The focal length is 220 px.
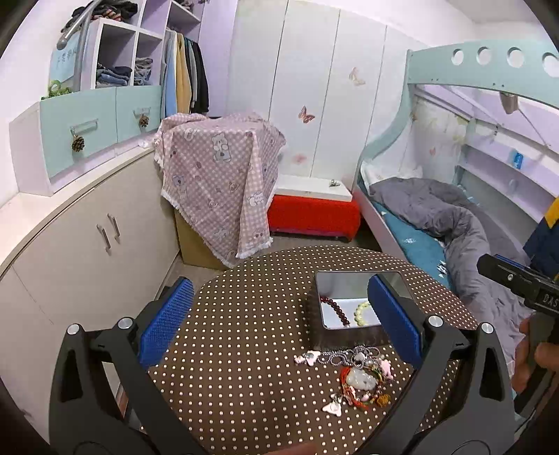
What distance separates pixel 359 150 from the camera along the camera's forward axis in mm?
1618

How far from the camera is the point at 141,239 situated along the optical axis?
795mm

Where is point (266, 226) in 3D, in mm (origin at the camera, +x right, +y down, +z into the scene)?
(-69, 46, 1024)

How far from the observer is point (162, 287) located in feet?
3.37

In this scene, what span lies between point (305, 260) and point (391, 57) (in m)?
1.76

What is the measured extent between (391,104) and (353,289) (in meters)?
1.68

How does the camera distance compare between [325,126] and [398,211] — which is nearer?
[398,211]

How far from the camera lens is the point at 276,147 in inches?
54.36

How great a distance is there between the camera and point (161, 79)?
0.84 meters

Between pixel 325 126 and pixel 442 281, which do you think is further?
pixel 325 126

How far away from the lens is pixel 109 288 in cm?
55.8

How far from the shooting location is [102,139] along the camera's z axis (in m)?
0.55

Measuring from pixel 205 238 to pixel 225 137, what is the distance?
20.89 inches

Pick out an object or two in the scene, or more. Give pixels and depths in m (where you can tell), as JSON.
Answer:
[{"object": "dark red bead bracelet", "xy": [336, 308]}, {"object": "pale green bead bracelet", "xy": [360, 309]}, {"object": "silver metal tin", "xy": [353, 278], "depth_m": 0.302}, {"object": "beige curved cabinet", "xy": [70, 245]}, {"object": "round polka-dot table", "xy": [244, 350], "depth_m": 0.237}]

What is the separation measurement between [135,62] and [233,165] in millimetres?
733

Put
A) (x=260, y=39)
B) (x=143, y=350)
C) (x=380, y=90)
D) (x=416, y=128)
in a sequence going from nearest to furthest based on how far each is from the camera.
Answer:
(x=143, y=350) → (x=260, y=39) → (x=380, y=90) → (x=416, y=128)

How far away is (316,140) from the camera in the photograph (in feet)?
5.22

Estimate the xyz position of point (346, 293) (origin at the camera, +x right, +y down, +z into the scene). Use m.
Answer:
(0.104, 0.121, 0.317)
